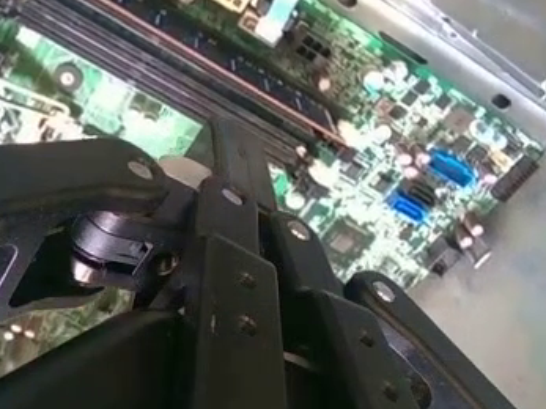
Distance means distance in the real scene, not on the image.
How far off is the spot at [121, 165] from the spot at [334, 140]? 0.151 meters
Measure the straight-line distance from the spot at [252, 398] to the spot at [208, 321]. 0.012 meters
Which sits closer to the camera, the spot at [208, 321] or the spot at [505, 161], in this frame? The spot at [208, 321]
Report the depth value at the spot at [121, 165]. 0.108 meters
